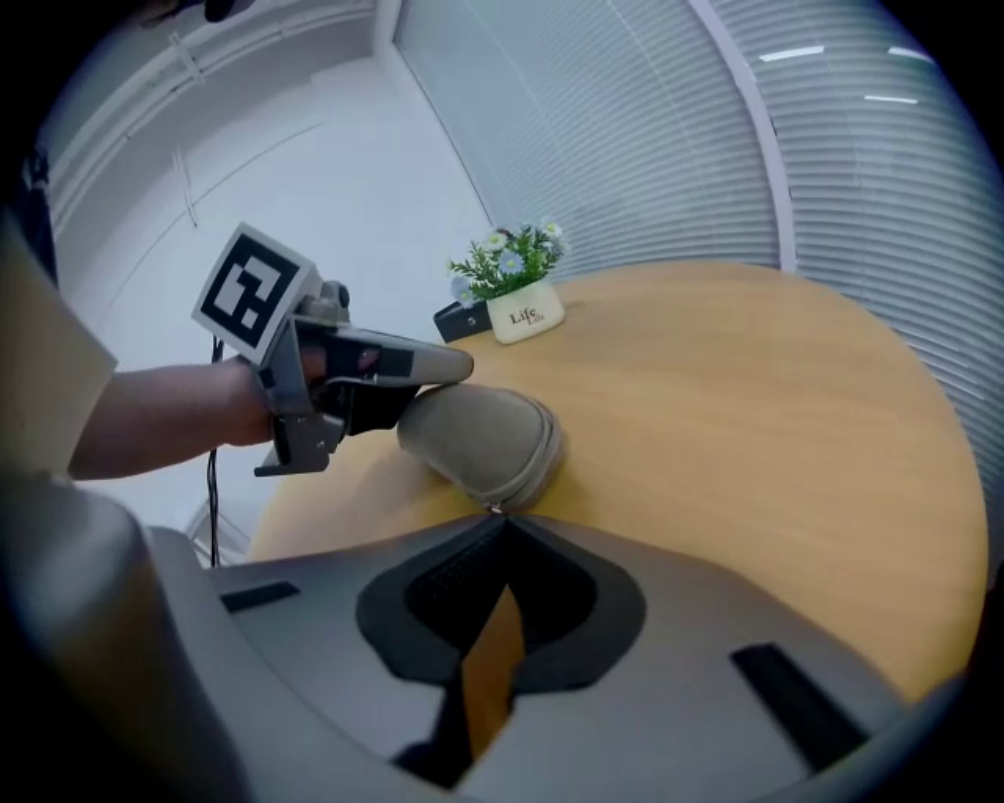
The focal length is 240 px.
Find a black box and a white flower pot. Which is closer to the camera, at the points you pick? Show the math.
Black box: pixel (455, 322), depth ≈ 56.8 cm
White flower pot: pixel (531, 311), depth ≈ 35.6 cm
Depths: 35.6 < 56.8
Answer: white flower pot
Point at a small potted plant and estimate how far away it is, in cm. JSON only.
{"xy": [507, 268], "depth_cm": 29.5}
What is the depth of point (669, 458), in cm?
12.0
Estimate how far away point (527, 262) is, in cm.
32.0
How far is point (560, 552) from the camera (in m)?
0.07
